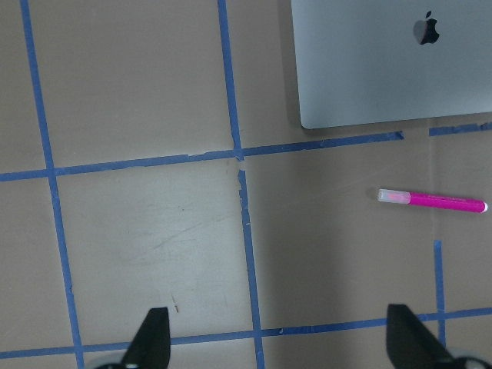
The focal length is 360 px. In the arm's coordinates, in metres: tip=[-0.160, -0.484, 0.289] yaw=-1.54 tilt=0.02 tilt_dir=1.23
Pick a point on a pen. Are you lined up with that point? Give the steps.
Pen: at (431, 200)
Where the gripper would land: (262, 207)
Offset right in the image ≈ 0.210 m
Offset up in the image ≈ 0.010 m
Image right, in the arm's axes = (cos(yaw), sin(yaw)) = (cos(-1.54), sin(-1.54)) = (0.031, -1.000)
Image up, in the arm's axes = (-sin(yaw), cos(yaw)) = (1.000, 0.031)
Move = offset right · image right + offset up · image up = 0.210 · (0.031, -1.000) + 0.010 · (1.000, 0.031) = (0.017, -0.210) m
New position = tip + move = (-0.160, -0.484) + (0.017, -0.210) = (-0.143, -0.694) m
Distance to move = √(0.017² + (-0.210)²) = 0.211 m
Lined up (within 0.02 m)? 0.211 ≥ 0.02, so no
